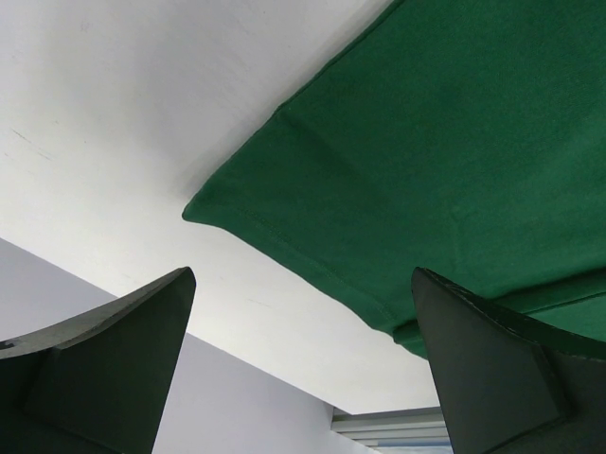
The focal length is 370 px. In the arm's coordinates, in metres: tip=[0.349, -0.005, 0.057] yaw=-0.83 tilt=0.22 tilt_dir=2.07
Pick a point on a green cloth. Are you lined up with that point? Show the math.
Green cloth: at (442, 148)
Going straight down, the gripper lands at: (321, 199)
Error right in the image ≈ 0.046 m
Error up in the image ≈ 0.037 m
Image right, in the arm's axes = (cos(yaw), sin(yaw)) = (cos(-0.83), sin(-0.83)) = (0.675, -0.738)
Image up, in the arm's axes = (-sin(yaw), cos(yaw)) = (0.738, 0.675)
Move = error right * image right + error up * image up = 0.046 * (0.675, -0.738) + 0.037 * (0.738, 0.675) = (0.058, -0.009) m
New position = tip + move = (0.349, -0.005) + (0.058, -0.009) = (0.407, -0.014) m
Length of the move = sqrt(0.058^2 + (-0.009)^2) = 0.059 m
Lined up (within 0.02 m)? 0.059 >= 0.02, so no
